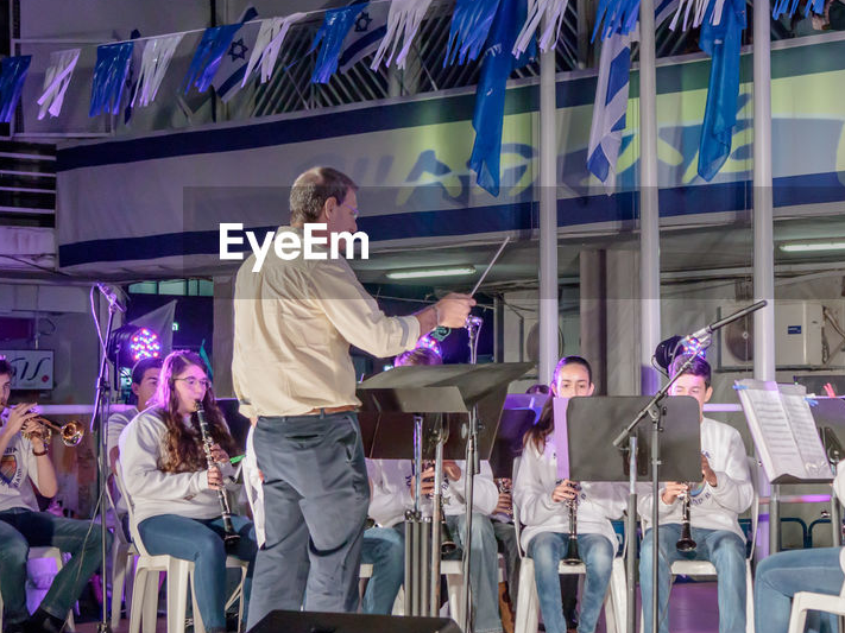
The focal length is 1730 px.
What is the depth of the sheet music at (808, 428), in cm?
606.2
